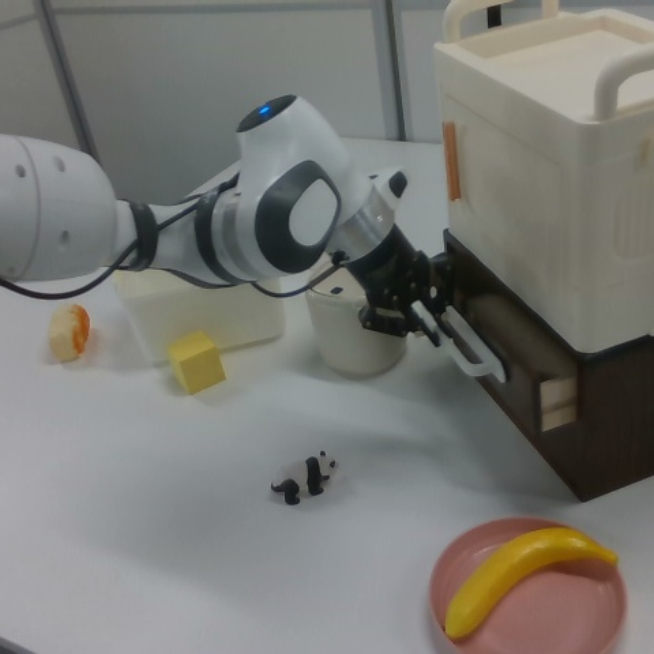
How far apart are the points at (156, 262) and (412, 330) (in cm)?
32.4
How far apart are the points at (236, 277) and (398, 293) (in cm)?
21.0
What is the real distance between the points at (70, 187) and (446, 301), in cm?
48.6
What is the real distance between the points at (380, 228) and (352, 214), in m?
0.04
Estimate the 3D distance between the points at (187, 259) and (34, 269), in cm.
23.4
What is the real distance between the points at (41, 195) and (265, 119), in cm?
26.2
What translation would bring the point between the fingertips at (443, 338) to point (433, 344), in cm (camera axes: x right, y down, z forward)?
-1.3, 0.6, -1.3
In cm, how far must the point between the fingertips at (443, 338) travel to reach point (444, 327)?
2.6
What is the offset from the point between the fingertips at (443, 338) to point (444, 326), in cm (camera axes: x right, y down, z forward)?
0.0, -1.5, -2.3
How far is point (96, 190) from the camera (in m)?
0.61
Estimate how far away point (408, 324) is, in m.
0.98
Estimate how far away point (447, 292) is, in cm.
96.0
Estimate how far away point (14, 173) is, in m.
0.57
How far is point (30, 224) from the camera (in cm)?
57.6
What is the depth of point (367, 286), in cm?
91.7
